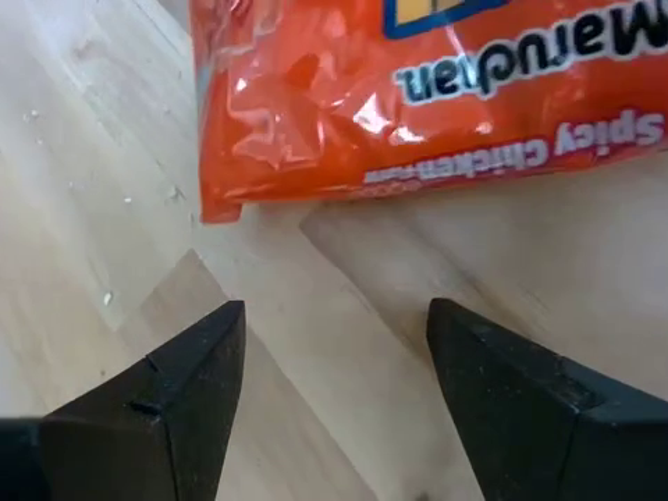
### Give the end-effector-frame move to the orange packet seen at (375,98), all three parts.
Estimate: 0.4 centimeters right, 5.2 centimeters up and 0.3 centimeters forward.

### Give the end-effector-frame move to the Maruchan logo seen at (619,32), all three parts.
Estimate: 4.2 centimeters right, 6.3 centimeters up and 1.4 centimeters back.

